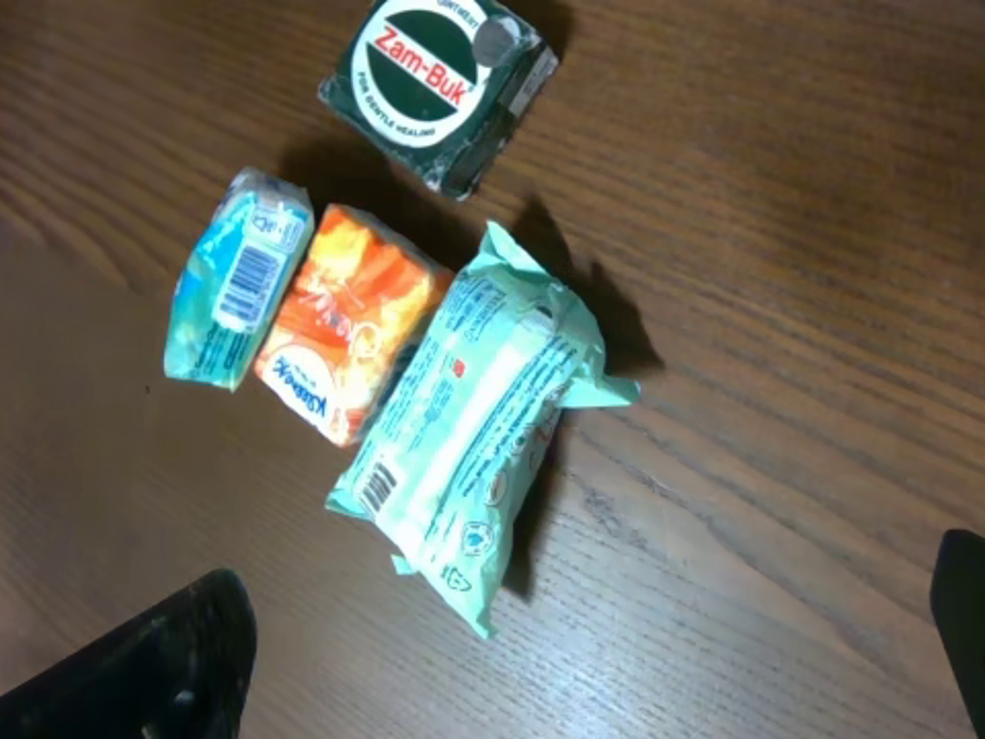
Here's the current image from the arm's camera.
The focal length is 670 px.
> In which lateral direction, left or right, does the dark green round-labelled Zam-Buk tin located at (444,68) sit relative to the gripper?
left
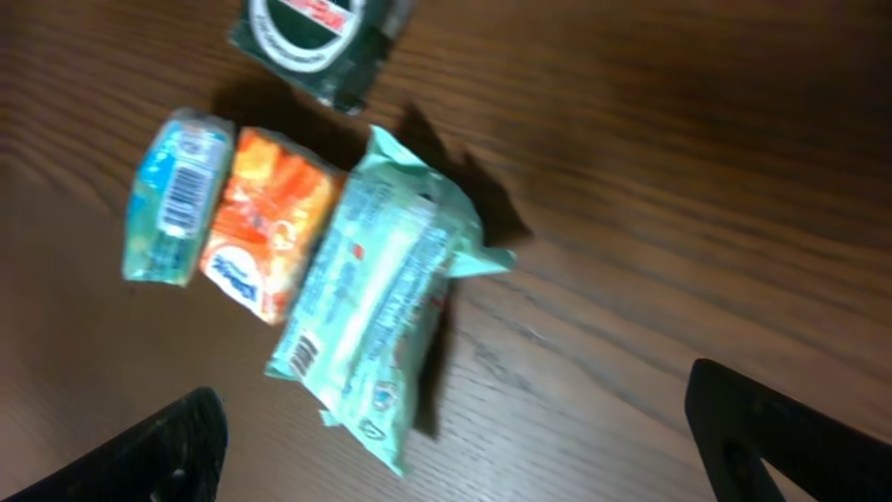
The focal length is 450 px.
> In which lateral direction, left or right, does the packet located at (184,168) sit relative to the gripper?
left
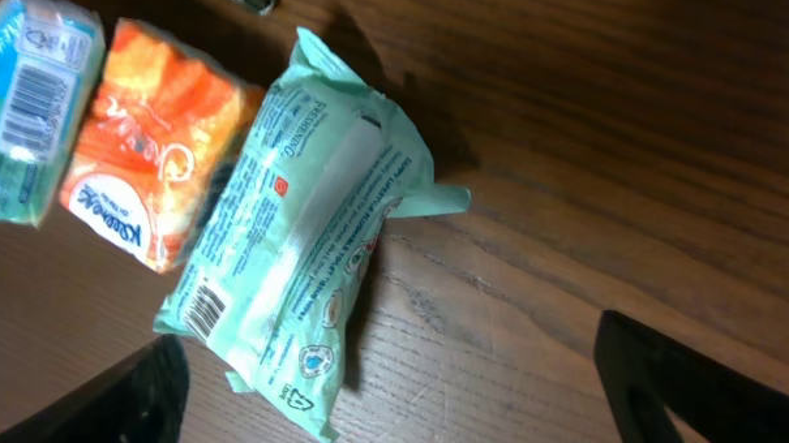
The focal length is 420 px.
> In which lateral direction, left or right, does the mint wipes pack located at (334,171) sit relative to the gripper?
left
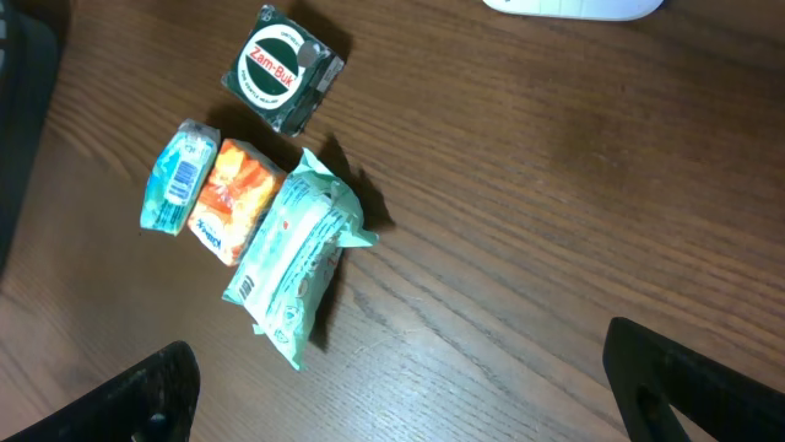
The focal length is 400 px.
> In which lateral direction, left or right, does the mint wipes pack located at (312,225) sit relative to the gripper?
left
